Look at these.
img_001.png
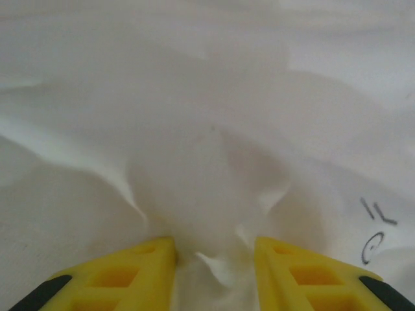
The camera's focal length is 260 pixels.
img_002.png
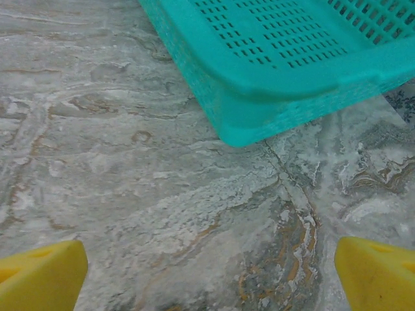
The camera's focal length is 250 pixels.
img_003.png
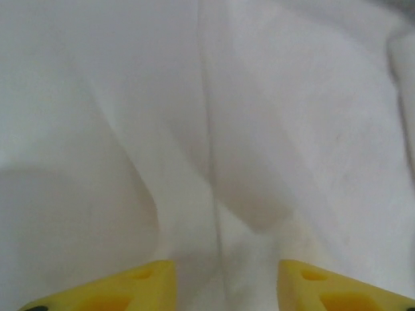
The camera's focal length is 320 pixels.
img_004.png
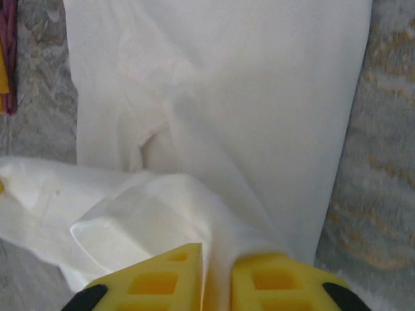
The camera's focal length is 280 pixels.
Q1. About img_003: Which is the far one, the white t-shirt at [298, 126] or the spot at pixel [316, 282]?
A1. white t-shirt at [298, 126]

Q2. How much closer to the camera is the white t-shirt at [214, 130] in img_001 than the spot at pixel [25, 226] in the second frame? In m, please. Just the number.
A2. 0.054

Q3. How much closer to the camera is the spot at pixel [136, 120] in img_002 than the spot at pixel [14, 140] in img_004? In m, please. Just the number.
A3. 0.226

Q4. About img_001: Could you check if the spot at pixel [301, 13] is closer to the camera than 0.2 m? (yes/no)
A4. yes

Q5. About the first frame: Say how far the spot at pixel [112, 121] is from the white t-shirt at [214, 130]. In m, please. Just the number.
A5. 0.038

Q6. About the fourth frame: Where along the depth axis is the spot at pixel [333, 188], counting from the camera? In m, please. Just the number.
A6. 0.166

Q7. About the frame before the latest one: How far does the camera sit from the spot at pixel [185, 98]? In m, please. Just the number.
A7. 0.112

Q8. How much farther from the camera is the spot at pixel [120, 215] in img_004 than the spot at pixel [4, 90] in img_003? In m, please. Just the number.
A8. 0.049

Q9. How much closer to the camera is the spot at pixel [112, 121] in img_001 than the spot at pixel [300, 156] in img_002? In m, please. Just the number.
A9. 0.107

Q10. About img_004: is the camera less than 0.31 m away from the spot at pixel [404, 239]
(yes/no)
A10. yes

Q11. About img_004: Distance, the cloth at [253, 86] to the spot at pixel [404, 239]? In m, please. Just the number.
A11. 0.127

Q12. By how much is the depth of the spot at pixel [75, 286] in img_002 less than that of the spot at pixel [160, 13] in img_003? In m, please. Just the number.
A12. 0.024

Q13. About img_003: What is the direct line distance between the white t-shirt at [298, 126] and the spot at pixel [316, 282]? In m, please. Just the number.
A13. 0.065

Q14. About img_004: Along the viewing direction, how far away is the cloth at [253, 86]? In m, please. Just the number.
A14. 0.191

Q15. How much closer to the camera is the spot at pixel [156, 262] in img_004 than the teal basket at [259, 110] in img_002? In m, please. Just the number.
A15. 0.053

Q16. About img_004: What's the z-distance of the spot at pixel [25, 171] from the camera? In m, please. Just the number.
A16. 0.207

